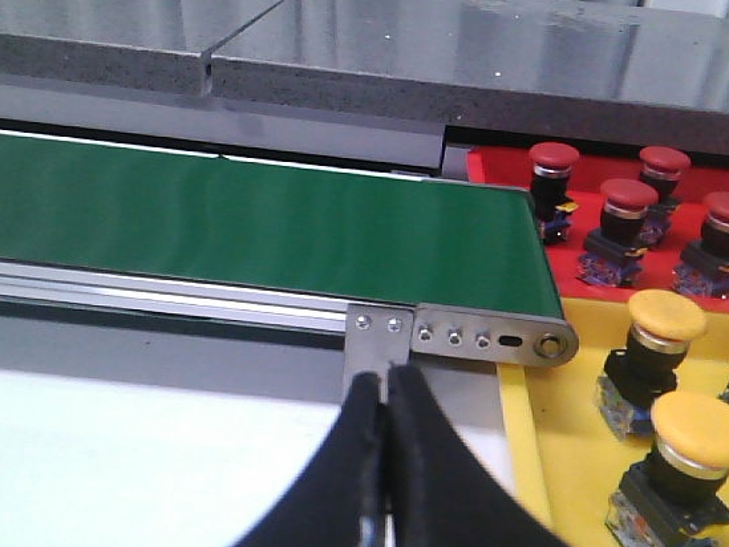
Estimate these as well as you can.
> What's the distance between pixel 185,60 and pixel 344,328 (cm)? Leave out the unit.
36.8
> Tell me the distance from the viewpoint to pixel 320,171. Give it in cm. Leave out the unit.
44.9
> Tell me the distance from the viewpoint to pixel 263,324. Give it in cm. Leave out the unit.
33.9
> distance from camera to pixel 600,530 (cm)? Leave out the unit.
30.3
> Compared with pixel 344,328, is pixel 538,377 closer to the camera? True or false?
False.
> What's the distance between pixel 320,171 and pixel 600,530 (cm)? Leave out the unit.
27.4
> What's the camera depth reading for pixel 185,60 (cm)? Leave out the unit.
58.6
> Judging from the image, how far is pixel 538,377 from pixel 56,129 (cm)? Leave out the unit.
52.6
